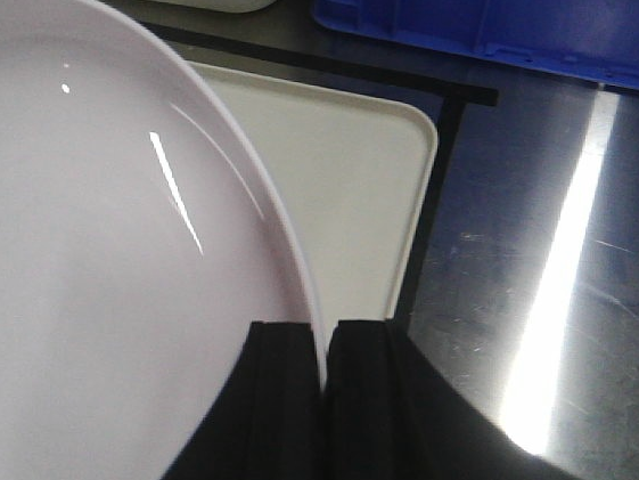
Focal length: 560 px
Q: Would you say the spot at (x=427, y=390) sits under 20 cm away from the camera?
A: yes
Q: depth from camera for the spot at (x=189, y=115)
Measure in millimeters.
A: roughly 146 mm
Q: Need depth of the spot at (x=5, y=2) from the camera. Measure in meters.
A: roughly 0.140 m
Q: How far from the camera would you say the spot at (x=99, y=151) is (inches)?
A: roughly 6.4 in
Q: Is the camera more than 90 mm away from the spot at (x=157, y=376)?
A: yes
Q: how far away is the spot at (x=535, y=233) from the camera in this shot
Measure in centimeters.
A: roughly 36.1 cm
